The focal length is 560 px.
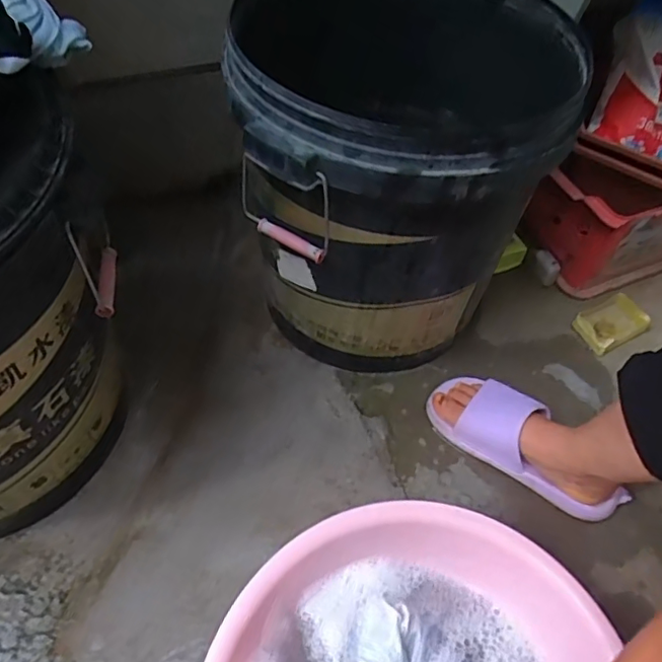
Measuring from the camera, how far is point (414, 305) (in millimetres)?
651

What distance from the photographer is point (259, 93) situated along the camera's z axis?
0.49m

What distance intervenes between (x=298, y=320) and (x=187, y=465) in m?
0.23

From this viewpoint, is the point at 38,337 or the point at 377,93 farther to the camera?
the point at 377,93

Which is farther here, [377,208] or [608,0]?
[608,0]

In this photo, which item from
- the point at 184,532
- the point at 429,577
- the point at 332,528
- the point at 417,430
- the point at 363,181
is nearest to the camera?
the point at 363,181

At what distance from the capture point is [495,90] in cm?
75.5

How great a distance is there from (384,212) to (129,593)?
48.1 centimetres

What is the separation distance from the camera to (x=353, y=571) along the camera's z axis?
0.58 metres

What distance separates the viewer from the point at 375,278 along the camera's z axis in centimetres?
60.7

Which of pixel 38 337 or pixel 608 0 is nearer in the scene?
pixel 38 337

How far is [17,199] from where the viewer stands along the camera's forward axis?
1.197 ft

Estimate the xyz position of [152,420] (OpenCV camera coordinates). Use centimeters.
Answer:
(-23.3, 11.6, 75.5)

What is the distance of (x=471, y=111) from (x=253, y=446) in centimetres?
55.9

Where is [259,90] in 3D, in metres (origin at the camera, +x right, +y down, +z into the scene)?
(-0.063, -0.211, 0.489)

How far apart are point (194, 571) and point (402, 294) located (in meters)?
0.38

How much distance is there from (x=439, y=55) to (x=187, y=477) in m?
0.63

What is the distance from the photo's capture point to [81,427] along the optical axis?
2.012ft

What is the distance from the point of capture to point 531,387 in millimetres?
793

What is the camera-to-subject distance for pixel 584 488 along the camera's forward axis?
0.65 meters

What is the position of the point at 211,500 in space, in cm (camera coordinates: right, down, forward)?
(-14.2, 20.1, 68.8)

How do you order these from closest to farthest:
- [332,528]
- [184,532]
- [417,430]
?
[332,528] → [184,532] → [417,430]

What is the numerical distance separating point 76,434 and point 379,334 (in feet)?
1.17
